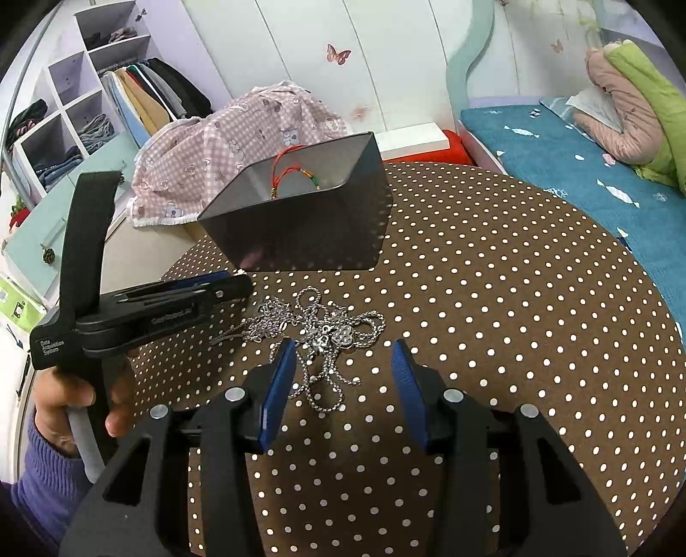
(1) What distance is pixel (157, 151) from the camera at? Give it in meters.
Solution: 0.816 meters
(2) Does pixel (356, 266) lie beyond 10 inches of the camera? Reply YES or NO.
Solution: NO
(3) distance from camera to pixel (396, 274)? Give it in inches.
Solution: 6.9 inches
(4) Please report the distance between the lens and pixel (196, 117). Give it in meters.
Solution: 0.995 meters
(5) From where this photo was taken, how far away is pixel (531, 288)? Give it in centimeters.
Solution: 13.1 centimeters
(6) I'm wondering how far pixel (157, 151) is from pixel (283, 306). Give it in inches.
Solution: 44.0 inches
